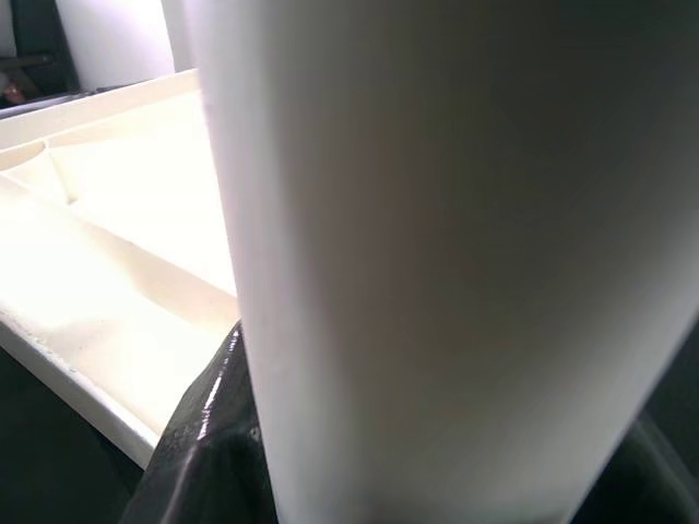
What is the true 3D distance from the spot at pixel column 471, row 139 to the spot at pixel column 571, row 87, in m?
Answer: Around 0.010 m.
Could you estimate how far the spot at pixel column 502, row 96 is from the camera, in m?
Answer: Somewhere near 0.042 m.
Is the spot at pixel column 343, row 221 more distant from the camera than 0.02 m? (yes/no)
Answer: yes
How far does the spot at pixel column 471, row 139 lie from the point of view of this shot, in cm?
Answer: It's about 4.4 cm away.
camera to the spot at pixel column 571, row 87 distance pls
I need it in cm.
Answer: Depth: 4.1 cm.
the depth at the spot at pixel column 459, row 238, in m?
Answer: Its depth is about 0.048 m.
